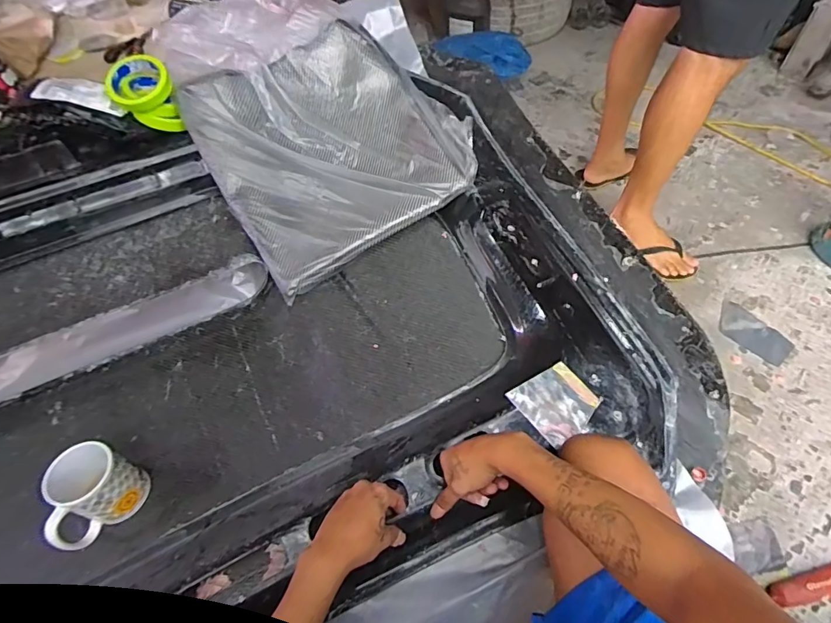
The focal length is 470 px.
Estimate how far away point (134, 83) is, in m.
0.774
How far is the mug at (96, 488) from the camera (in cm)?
60.8
